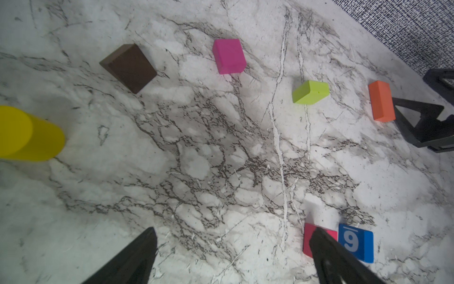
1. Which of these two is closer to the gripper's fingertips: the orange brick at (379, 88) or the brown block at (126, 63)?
the brown block
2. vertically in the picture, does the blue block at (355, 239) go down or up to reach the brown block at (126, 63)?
up
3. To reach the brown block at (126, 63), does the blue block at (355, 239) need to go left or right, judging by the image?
left
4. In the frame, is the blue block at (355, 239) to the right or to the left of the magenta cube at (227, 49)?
right
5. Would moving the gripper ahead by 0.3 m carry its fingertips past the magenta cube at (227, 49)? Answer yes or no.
yes
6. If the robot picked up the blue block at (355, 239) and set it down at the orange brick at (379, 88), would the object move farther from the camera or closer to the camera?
farther
